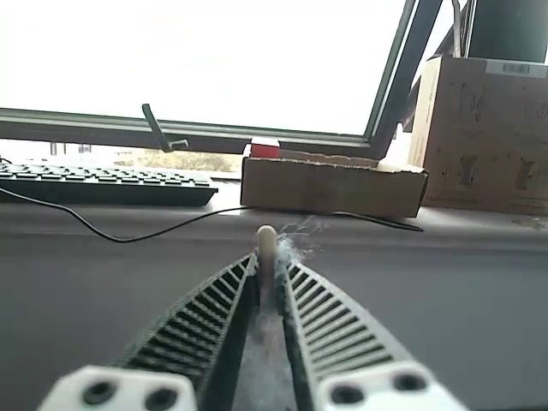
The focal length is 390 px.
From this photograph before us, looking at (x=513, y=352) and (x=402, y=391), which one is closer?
(x=402, y=391)

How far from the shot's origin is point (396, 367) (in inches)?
3.14

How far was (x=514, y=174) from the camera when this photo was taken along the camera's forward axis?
0.489 metres

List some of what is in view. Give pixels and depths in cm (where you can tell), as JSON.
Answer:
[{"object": "big window", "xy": [198, 60]}, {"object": "white label strip", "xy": [515, 69], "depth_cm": 45.4}, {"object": "tall cardboard box", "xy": [492, 138], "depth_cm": 47.7}, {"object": "black keyboard", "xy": [104, 183], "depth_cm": 34.0}]

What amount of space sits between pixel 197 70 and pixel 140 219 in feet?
1.507

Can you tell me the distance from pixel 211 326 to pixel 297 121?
0.747 m

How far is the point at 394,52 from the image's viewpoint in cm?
74.5

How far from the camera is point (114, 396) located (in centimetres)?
7.2

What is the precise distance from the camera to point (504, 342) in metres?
0.503

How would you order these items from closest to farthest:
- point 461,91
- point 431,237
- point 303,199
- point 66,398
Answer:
point 66,398, point 303,199, point 431,237, point 461,91

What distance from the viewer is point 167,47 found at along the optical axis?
2.263 feet

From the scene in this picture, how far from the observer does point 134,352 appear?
88mm

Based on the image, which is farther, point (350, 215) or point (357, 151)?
point (357, 151)

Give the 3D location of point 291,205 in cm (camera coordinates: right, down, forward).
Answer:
(1.7, 0.0, 37.9)

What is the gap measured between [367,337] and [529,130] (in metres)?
0.494

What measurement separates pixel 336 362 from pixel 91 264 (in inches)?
14.12

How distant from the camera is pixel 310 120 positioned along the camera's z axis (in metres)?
0.817

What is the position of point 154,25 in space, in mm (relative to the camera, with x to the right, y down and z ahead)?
(-206, -310, 669)
